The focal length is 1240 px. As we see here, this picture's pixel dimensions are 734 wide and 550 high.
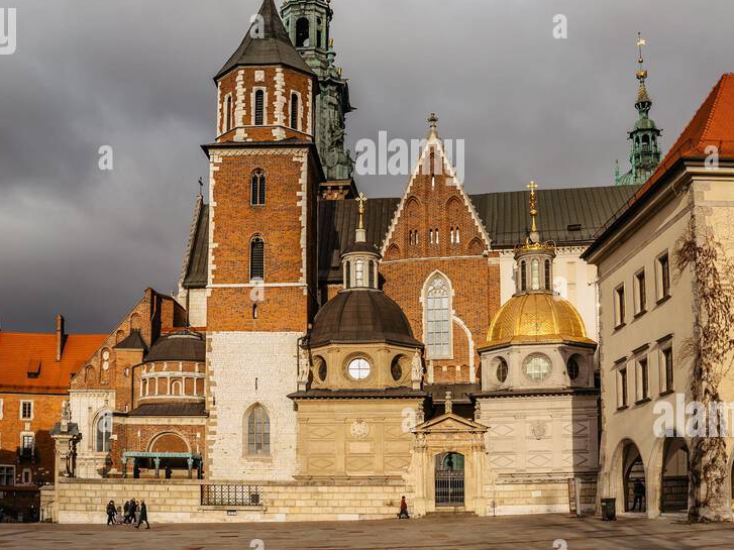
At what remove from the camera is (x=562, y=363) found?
5688 cm

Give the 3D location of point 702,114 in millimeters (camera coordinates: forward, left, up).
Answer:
(37910, -10427, 4984)

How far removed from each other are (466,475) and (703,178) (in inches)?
941

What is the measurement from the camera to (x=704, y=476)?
32.0 metres

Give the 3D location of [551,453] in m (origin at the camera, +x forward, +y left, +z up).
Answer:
(55.53, -8.27, -7.98)

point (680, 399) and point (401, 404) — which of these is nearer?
point (680, 399)

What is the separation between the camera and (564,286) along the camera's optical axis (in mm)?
69299

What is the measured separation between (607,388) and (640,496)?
529 cm

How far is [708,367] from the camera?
3261cm

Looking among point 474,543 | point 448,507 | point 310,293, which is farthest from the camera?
point 310,293

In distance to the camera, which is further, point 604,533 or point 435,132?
point 435,132

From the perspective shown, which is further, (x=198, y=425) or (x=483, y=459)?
(x=198, y=425)

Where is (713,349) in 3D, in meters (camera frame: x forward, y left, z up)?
(32.68, -9.19, -1.99)

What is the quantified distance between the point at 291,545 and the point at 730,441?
11655 millimetres

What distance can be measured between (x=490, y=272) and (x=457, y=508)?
18859mm

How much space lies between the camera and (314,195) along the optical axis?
223ft

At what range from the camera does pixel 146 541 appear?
1336 inches

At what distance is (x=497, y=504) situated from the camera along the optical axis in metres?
52.4

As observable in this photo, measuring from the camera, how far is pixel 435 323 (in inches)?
2726

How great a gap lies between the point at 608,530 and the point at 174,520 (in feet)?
71.6

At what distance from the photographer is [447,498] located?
2129 inches

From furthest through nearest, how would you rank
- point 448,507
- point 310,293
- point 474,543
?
point 310,293 → point 448,507 → point 474,543

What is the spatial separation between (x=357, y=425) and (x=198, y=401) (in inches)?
555
